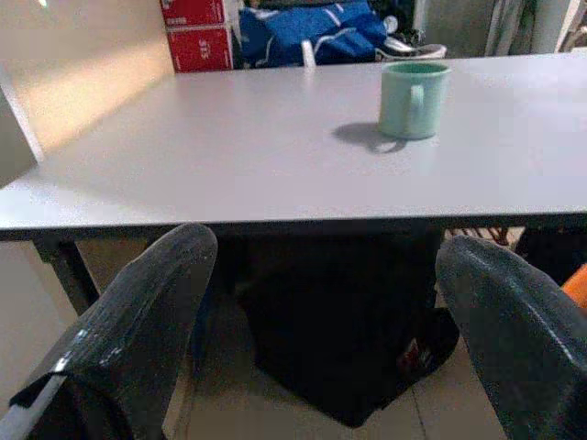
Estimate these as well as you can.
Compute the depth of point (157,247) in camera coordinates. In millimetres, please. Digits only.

84

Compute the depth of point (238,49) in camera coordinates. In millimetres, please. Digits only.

987

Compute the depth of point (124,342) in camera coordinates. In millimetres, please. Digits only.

60

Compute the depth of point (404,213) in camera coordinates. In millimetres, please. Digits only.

320

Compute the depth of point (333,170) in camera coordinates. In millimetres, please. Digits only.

398

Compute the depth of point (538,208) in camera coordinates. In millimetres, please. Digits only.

317

